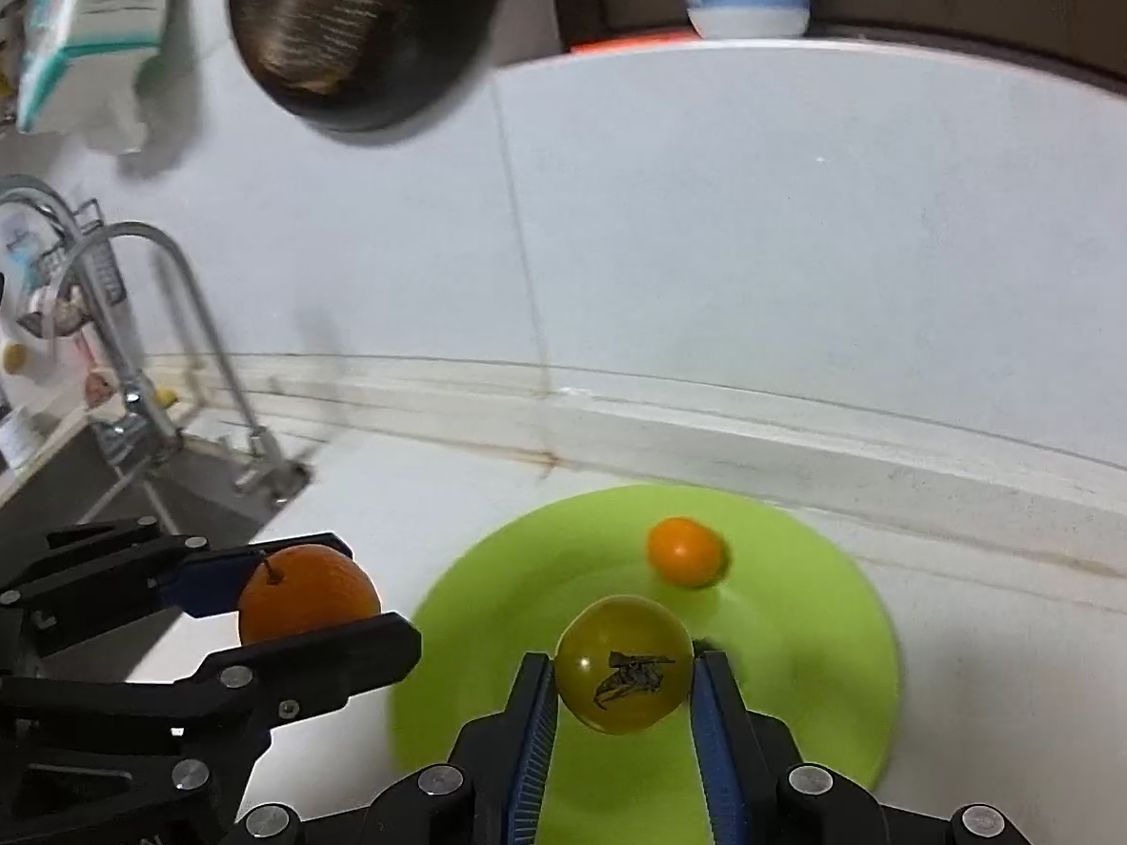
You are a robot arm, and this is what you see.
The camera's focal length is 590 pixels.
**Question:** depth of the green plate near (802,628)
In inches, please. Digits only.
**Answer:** 9.8

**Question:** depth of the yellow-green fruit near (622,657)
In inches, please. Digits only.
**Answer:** 4.3

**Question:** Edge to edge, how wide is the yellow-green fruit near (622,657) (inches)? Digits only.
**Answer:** 1.1

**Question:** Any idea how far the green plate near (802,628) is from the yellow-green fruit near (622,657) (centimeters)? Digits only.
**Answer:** 16.3

